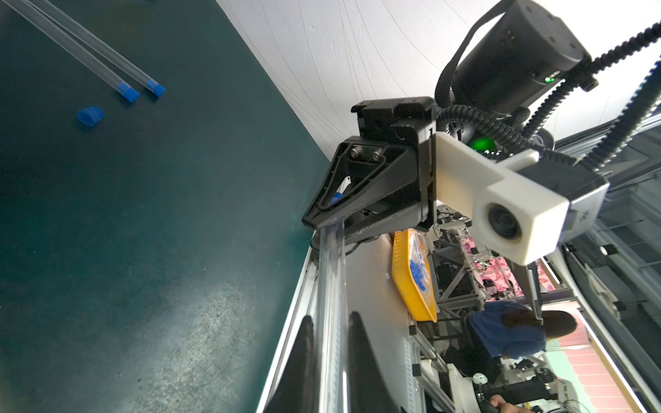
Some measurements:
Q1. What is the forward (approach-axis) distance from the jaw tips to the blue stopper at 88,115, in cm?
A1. roughly 20.7 centimeters

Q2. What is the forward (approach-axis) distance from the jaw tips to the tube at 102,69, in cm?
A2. roughly 27.2 centimeters

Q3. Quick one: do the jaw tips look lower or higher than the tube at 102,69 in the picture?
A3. lower

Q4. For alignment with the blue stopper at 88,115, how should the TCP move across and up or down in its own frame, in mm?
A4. left 265 millimeters; up 49 millimeters

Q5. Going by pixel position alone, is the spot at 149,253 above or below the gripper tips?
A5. above

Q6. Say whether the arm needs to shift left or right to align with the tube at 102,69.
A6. left

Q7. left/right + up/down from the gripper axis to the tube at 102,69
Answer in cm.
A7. left 28.8 centimeters; up 9.3 centimeters

